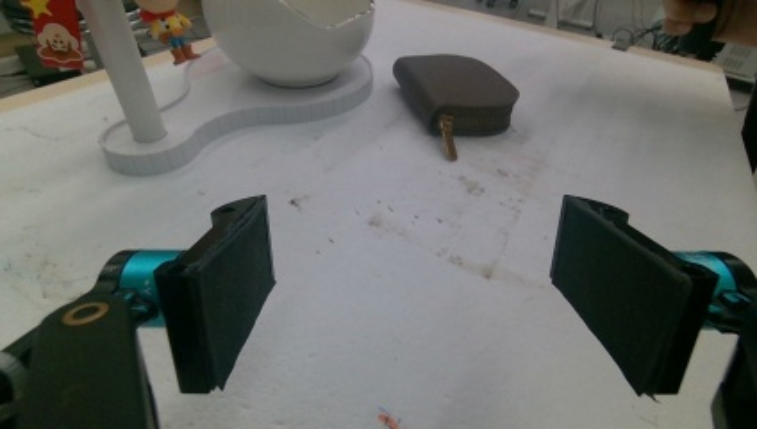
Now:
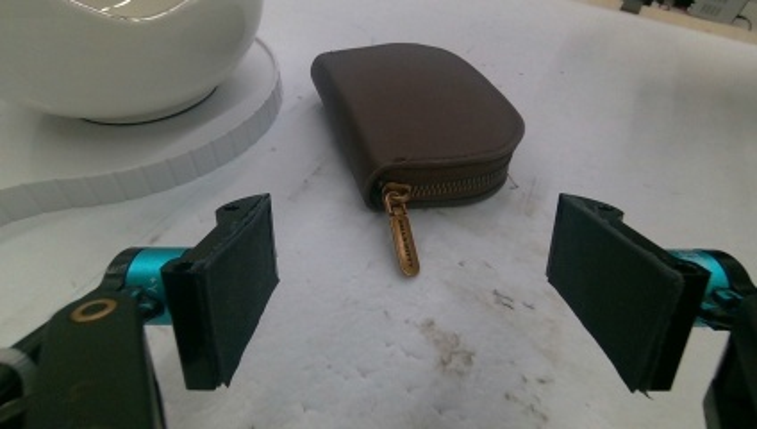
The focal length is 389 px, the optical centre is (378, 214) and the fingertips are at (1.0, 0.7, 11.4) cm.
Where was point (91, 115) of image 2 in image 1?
[274, 76]
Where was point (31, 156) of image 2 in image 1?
[232, 98]
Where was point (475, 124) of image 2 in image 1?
[491, 90]
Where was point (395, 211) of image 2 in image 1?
[445, 128]
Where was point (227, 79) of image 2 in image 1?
[344, 71]
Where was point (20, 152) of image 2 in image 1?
[228, 95]
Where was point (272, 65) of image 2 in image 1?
[369, 68]
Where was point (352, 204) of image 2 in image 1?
[419, 132]
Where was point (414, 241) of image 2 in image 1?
[454, 145]
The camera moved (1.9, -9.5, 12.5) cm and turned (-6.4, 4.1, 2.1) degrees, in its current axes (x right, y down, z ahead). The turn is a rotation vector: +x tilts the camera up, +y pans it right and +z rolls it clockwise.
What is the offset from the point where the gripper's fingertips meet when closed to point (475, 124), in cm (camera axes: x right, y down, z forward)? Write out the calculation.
Match in image 1: (491, 90)
Lens distortion: small
Corrected for the turn = (491, 90) rotated by (6.4, -4.1, -2.1) degrees = (460, 39)
Disparity in y = 39 − 124 = -85 px
Pixels from centre = 39 − 214 = -175 px
Depth = (focal length × move down − pixels from centre × move ahead) / disparity = (389 × (-9.5) − (-175) × 12.5) / (-85) = (-3695.5 − (-2187.5)) / (-85) = -1508 / (-85) = 17.7 cm
Right of the camera = (x − centre x) × depth / focal length = (475 − 378) × 17.7 / 389 = 4.4 cm
Down from the camera = (y − centre y) × depth / focal length = (124 − 214) × 17.7 / 389 = -4.1 cm
Offset = (right, down, depth) − fingertips = (4.4, -4.1, 17.7) − (1.0, 0.7, 11.4) = (3.4, -4.8, 6.3) cm
Between the fingers? no
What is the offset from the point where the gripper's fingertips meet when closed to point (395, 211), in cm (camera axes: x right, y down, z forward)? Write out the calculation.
Match in image 1: (445, 128)
Lens distortion: small
Corrected for the turn = (445, 128) rotated by (6.4, -4.1, -2.1) degrees = (414, 80)
Disparity in y = 80 − 211 = -131 px
Pixels from centre = 80 − 214 = -134 px
Depth = (focal length × move down − pixels from centre × move ahead) / disparity = (389 × (-9.5) − (-134) × 12.5) / (-131) = (-3695.5 − (-1675)) / (-131) = -2020.5 / (-131) = 15.4 cm
Right of the camera = (x − centre x) × depth / focal length = (395 − 378) × 15.4 / 389 = 0.7 cm
Down from the camera = (y − centre y) × depth / focal length = (211 − 214) × 15.4 / 389 = -0.1 cm
Offset = (right, down, depth) − fingertips = (0.7, -0.1, 15.4) − (1.0, 0.7, 11.4) = (-0.3, -0.8, 4.0) cm
Between the fingers? no
